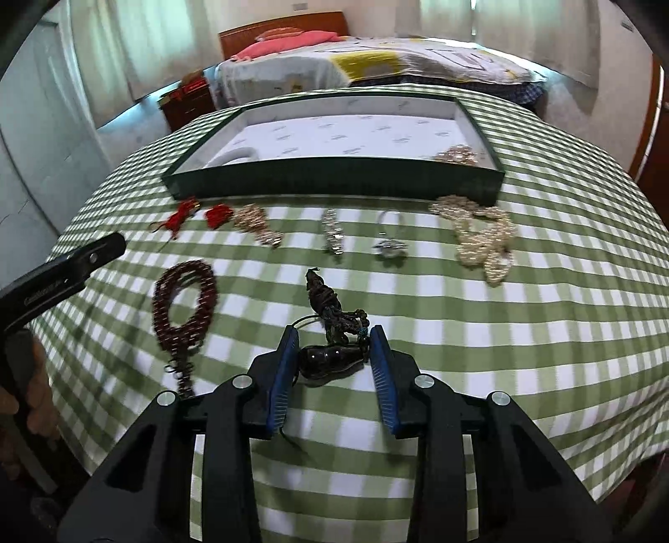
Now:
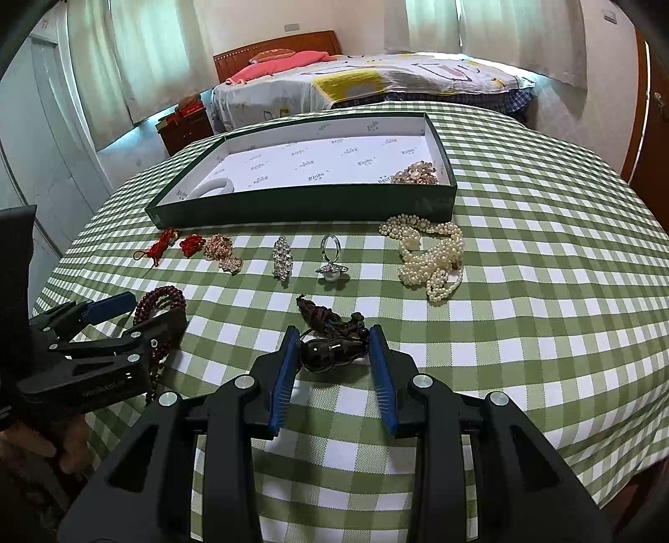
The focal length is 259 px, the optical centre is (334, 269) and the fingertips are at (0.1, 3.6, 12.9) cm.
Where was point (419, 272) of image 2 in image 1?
[477, 253]
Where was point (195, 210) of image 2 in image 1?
[219, 178]
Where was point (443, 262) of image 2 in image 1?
[496, 245]
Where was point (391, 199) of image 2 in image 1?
[439, 178]
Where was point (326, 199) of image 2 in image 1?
[370, 173]
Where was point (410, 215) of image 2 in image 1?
[460, 196]
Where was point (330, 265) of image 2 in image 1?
[389, 241]
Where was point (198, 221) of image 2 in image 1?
[223, 190]
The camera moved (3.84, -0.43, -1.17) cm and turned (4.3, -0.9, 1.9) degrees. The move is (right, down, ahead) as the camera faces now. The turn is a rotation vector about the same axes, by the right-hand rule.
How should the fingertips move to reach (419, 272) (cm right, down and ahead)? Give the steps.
Same point in image 1: (477, 253)
Lens distortion: too large to triangulate
Estimated depth ≈ 15.3 cm
Right of the camera ≈ 5.2 cm
Down from the camera ≈ 0.2 cm
From the fingertips = (right, down, depth) − fingertips = (5.2, 0.2, 15.3) − (0.1, 3.6, 12.9) = (5.1, -3.4, 2.4) cm
If I closed now, would that point be between the fingertips? no
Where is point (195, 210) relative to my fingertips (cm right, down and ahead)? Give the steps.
Same point in image 1: (219, 178)
Lens distortion: too large to triangulate
Estimated depth ≈ 22.8 cm
Right of the camera ≈ -14.0 cm
Down from the camera ≈ -5.9 cm
From the fingertips = (right, down, depth) − fingertips = (-14.0, -5.9, 22.8) − (0.1, 3.6, 12.9) = (-14.1, -9.5, 9.9) cm
If I closed now, would that point be between the fingertips? no
